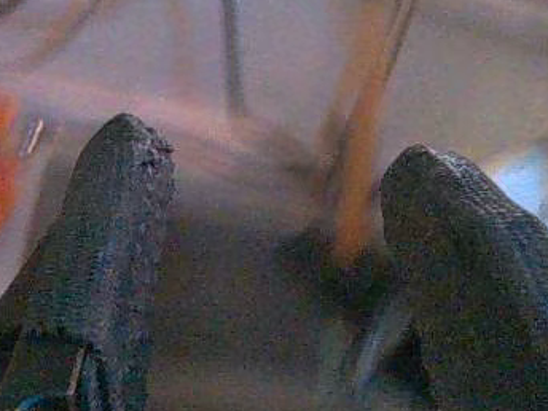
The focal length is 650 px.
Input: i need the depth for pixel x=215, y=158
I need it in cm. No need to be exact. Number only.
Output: 58
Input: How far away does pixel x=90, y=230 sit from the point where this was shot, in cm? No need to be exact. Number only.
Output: 7
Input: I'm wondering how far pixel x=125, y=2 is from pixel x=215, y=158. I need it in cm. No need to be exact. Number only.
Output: 16
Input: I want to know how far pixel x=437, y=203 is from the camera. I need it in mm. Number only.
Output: 88
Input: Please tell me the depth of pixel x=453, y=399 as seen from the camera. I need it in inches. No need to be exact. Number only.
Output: 3
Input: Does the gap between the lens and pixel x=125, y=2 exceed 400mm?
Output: yep
